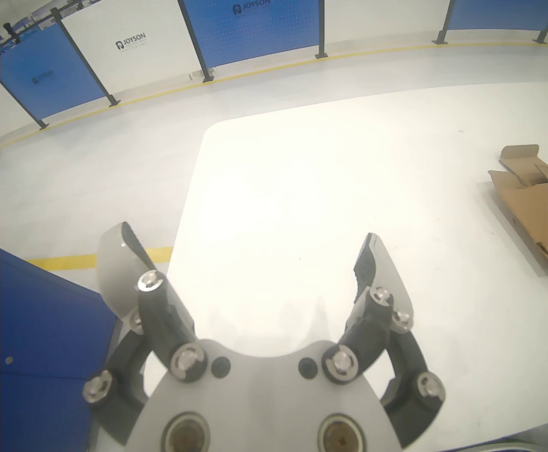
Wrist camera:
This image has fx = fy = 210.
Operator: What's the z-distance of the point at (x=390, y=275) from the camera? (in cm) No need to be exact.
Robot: Depth: 9 cm.
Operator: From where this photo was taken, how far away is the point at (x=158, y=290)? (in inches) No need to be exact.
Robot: I'd say 3 in.
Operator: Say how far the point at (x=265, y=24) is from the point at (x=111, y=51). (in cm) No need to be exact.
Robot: I get 195 cm.
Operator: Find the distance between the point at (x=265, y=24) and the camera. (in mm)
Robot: Close to 2289 mm.
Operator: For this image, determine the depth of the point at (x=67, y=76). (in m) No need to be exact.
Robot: 2.56 m or so.
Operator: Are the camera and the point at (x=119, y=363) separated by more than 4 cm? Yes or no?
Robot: yes
